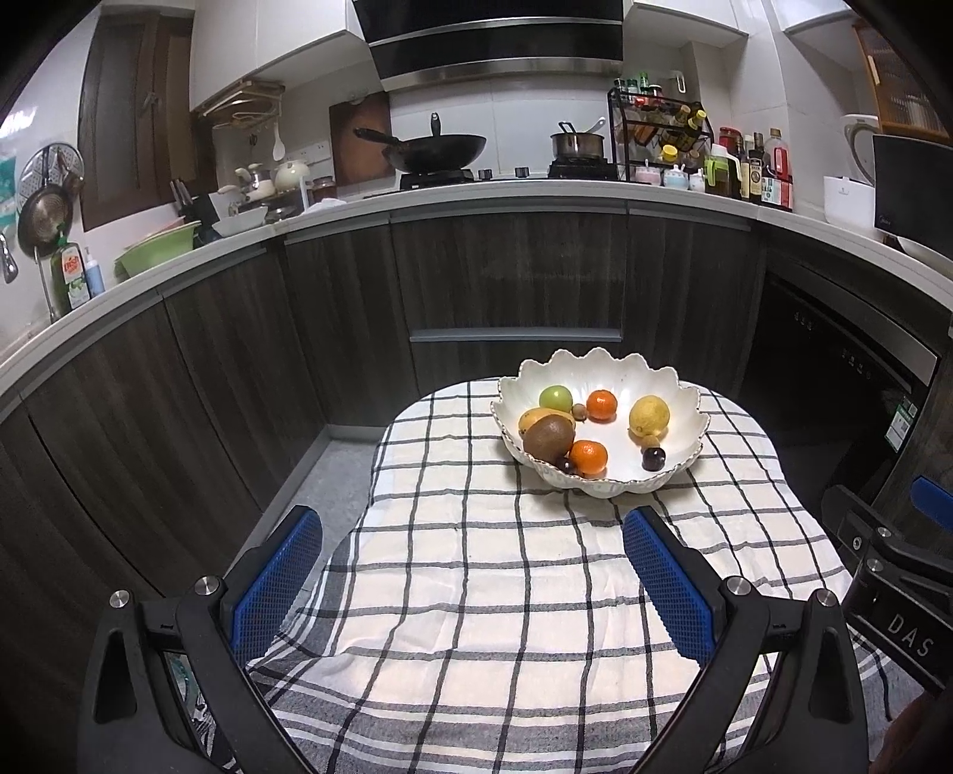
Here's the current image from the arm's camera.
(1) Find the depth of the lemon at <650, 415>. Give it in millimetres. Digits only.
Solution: 434
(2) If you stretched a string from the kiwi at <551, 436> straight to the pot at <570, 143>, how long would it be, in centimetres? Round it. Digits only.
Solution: 94
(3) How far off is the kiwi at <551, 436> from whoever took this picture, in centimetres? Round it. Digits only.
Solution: 41
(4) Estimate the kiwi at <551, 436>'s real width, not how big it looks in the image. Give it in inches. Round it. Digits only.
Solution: 2
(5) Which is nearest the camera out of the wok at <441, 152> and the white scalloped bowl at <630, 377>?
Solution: white scalloped bowl
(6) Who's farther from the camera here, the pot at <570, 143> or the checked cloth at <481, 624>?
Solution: pot
